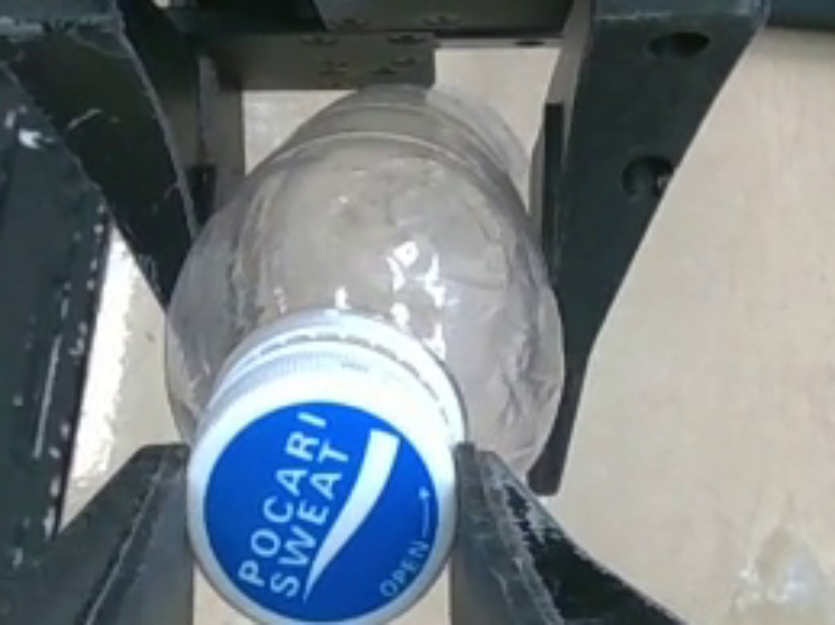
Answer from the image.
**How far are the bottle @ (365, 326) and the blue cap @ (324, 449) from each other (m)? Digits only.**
0.019

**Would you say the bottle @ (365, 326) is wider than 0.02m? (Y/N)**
Y

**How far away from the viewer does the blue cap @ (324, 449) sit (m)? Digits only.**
0.131

